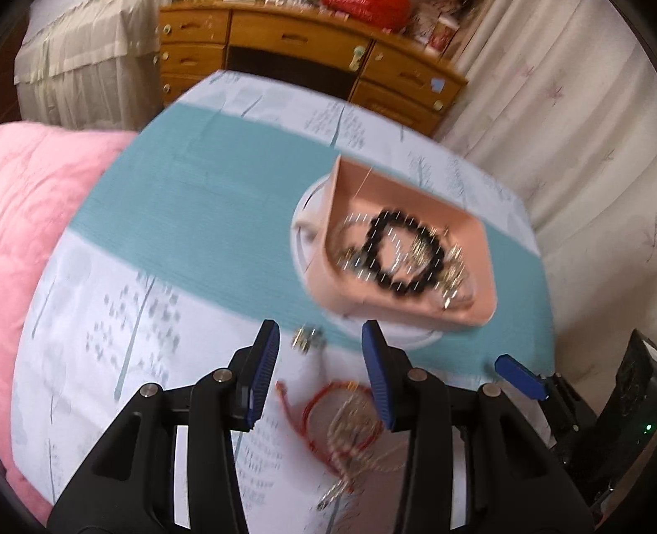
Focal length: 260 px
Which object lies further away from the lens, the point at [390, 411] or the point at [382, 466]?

The point at [382, 466].

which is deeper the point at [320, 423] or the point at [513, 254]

The point at [513, 254].

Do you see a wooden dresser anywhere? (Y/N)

Y.

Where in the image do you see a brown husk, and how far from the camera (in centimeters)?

Not in this picture.

